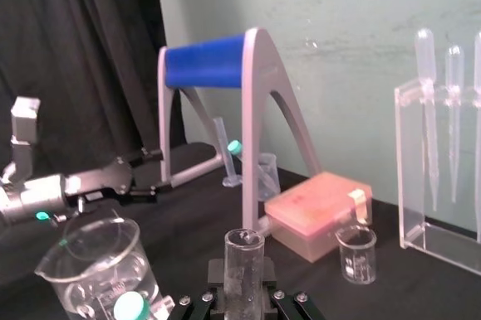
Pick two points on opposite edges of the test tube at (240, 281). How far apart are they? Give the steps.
Physical size ≈ 1.7 cm
Opposite edges: (225, 281), (262, 282)
Apparent size = sqrt((262 - 225)^2 + (282 - 281)^2) = 37 px
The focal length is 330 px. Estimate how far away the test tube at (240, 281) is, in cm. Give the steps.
Distance from the camera = focal length * physical size / apparent size = 330 * 1.7 / 37 = 15.2 cm
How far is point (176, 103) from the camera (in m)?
1.343
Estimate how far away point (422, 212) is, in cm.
38.6
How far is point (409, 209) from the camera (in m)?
0.371
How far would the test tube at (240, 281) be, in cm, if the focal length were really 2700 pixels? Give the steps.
Distance from the camera = focal length * physical size / apparent size = 2700 * 1.7 / 37 = 124.1 cm
